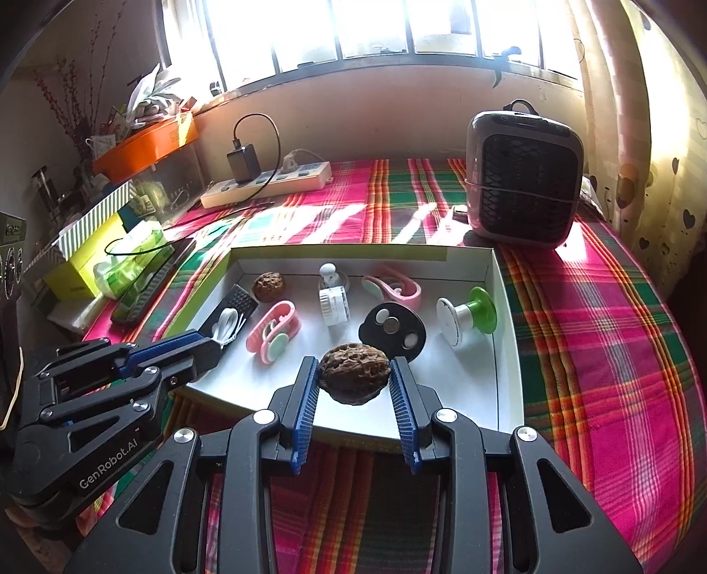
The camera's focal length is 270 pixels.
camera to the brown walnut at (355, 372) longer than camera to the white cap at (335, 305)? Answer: No
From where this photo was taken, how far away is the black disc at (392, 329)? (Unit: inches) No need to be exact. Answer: About 7 in
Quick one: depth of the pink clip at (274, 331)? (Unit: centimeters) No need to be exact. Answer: About 19 cm
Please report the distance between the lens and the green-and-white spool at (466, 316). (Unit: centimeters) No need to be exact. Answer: About 16 cm
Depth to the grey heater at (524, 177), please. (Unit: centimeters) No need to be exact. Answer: About 19 cm
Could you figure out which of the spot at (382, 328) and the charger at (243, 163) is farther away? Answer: The charger at (243, 163)
